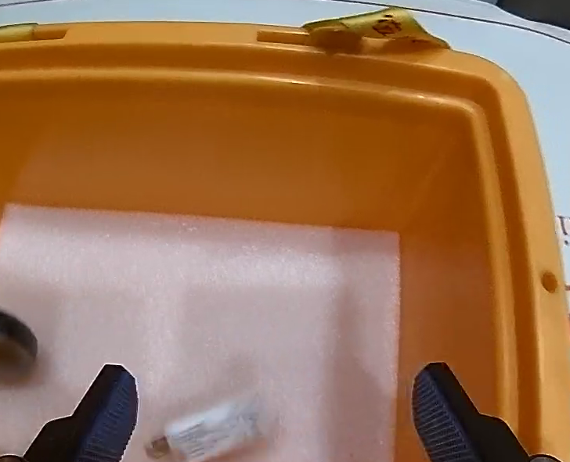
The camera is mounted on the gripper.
Which is nearer to us in this shot, pixel <538, 162> or pixel <187, 75>?
pixel <538, 162>
What is the Euclidean distance between pixel <187, 75> and pixel <124, 192>?
10 centimeters
Judge whether pixel <348, 227> lies more than 60 centimeters away from the camera. (yes/no)
no
Kindly provide the distance between pixel <411, 274> and pixel <348, 227>.
5 centimeters
How far is pixel <188, 123> located from pixel <538, 162>?
14 centimeters
please estimate depth for pixel <306, 296>
27 centimeters
Which is at less depth: pixel <188, 123> or pixel <411, 274>?
pixel <188, 123>
how far away is pixel <124, 192> from the camera in this shot
26 centimeters
